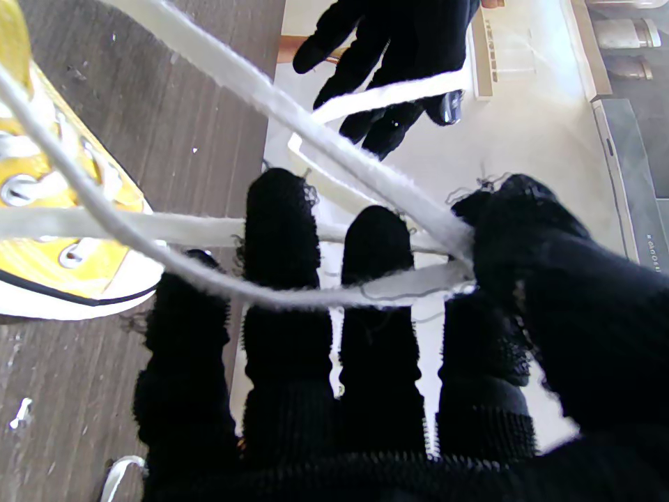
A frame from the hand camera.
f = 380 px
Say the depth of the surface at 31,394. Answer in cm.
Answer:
About 19.3 cm from the camera.
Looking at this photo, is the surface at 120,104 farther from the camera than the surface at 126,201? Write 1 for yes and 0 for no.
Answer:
1
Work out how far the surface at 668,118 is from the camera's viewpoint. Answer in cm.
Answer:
61.9 cm from the camera.
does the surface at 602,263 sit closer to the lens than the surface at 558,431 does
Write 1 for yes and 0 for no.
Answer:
1
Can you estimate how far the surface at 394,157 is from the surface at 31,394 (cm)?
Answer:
Looks like 53.7 cm.
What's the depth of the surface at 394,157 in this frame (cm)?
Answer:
Roughly 61.3 cm from the viewpoint.
